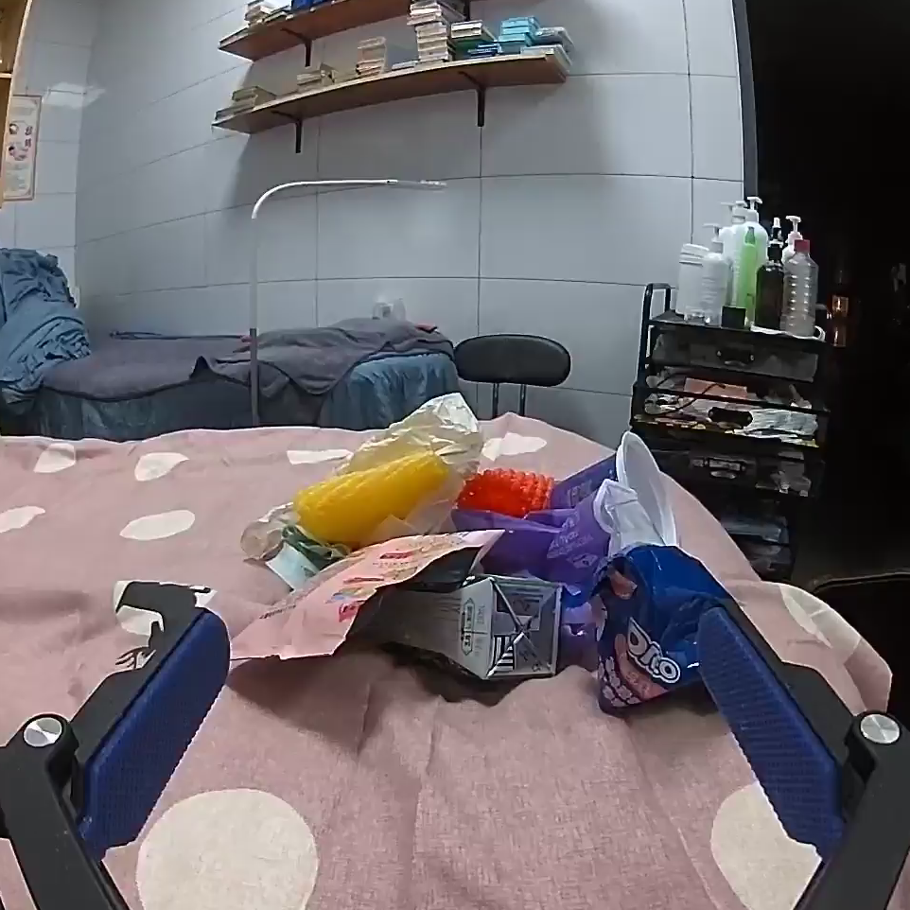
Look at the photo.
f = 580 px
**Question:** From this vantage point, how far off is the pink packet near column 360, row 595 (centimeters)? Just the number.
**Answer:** 22.6

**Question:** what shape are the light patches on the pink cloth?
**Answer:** They're round dots.

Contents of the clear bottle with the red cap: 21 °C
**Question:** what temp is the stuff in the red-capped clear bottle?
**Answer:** 21 °C

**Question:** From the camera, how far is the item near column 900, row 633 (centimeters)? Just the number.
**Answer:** 43.0

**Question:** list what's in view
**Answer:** There's a pile of wrappers, a small carton, a yellow bumpy item, a red bumpy item and purple pieces on a spotted cloth, with a draped bed, a black seat, a bottle cart, a lamp and wall shelves behind.

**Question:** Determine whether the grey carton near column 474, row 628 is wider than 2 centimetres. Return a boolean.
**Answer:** true

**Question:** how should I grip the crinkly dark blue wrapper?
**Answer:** Gently, pinching a loose edge

